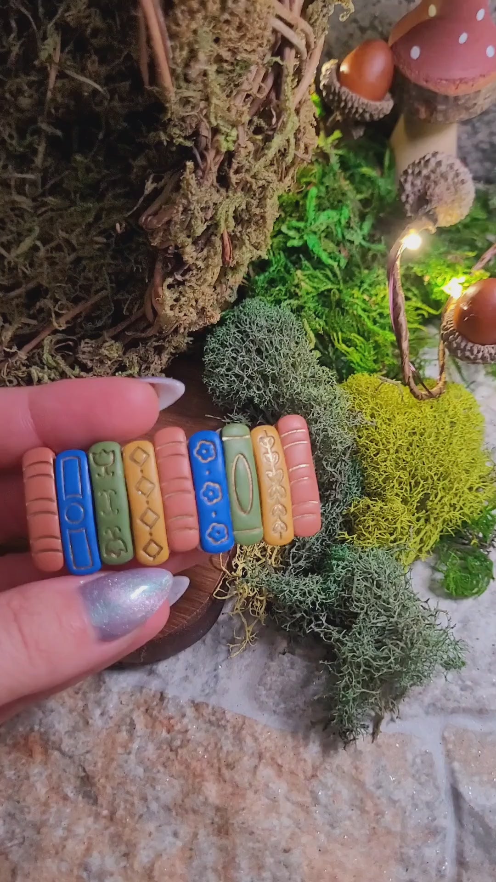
**Question:** Measure the straight-line distance from the acorn ornament at 360,83 to the wooden disc at 205,573.
**Answer:** around 5.4 inches

**Question:** Range to the surface at 239,41?
**Answer:** around 7.5 inches

**Question:** Which of the wooden disc and the surface at 123,53 is at the greater distance from the camera?
**Answer:** the wooden disc

**Question:** Estimate how far from the lens the acorn ornament at 360,83 is.
**Answer:** around 10.0 inches

**Question:** need distance the surface at 123,53 to the acorn cap at 438,189
**Answer:** around 4.0 inches

**Question:** What's the extra depth of the surface at 494,709 beyond the surface at 266,112?
**Answer:** around 1.8 inches

**Question:** Next, the distance between the surface at 266,112 and the surface at 494,709.
**Answer:** around 6.6 inches

**Question:** What distance is the acorn cap at 438,189 from the camera at?
**Answer:** around 10.3 inches

